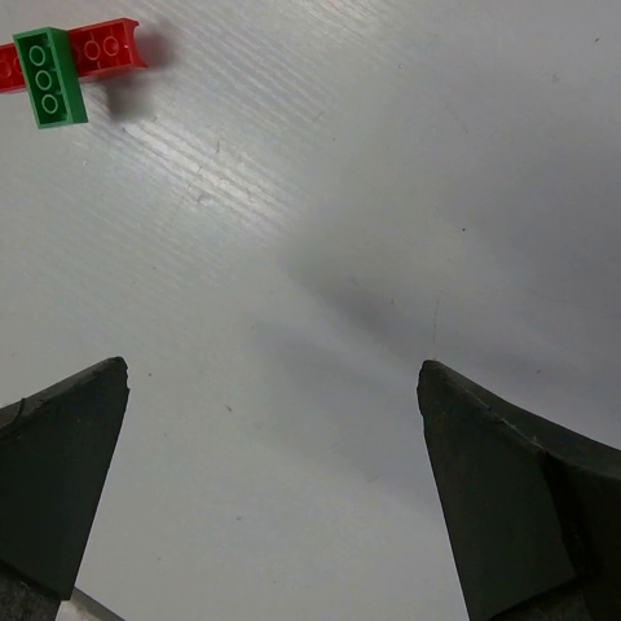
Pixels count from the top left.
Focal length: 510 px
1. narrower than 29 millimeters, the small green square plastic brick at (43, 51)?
yes
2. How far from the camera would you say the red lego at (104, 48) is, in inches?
About 7.0 inches.
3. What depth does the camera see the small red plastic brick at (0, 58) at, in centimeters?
About 19.2 centimeters.
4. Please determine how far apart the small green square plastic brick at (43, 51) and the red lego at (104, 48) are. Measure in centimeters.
The distance is about 2.1 centimeters.
